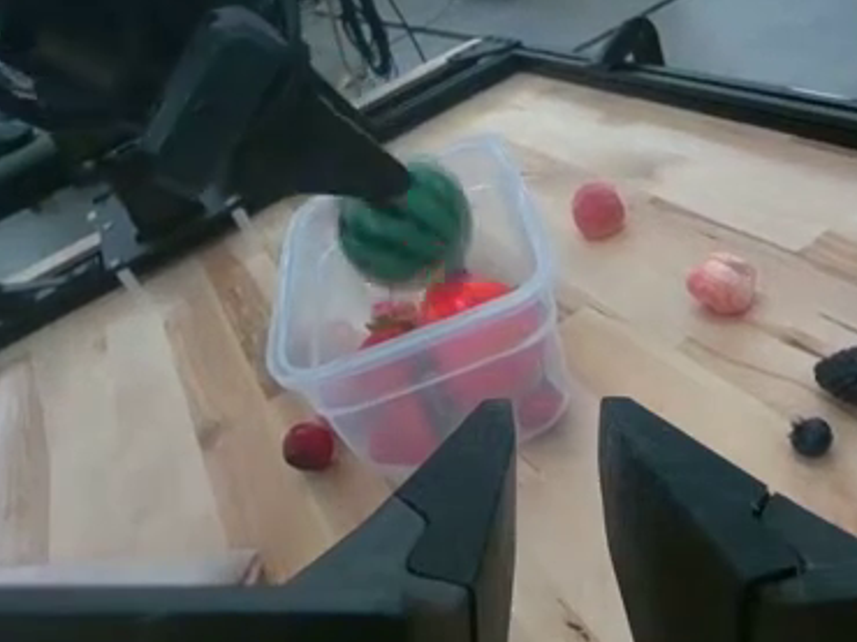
How far must I push the gripper forward so the fingertips line up with the dark berry at [855, 374] in cm?
17 cm
How far to the side of the end effector does the dark berry at [855, 374] lie in cm?
Right by 13 cm
Is the dark round fruit at [401, 235] on the gripper's right or left side?
Left
Robot self-check: advance 10 cm in gripper direction; still short of the dark round fruit at [401, 235]? Write 1 for yes and 0 for no.
1
